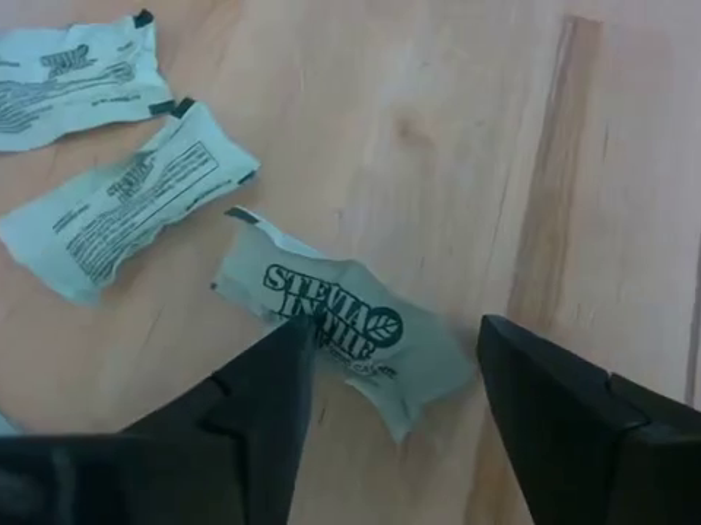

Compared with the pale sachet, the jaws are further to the right in the image.
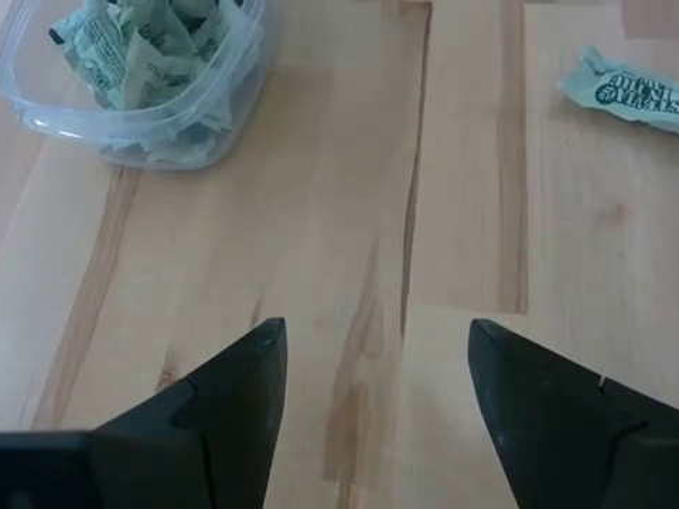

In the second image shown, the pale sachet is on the right.
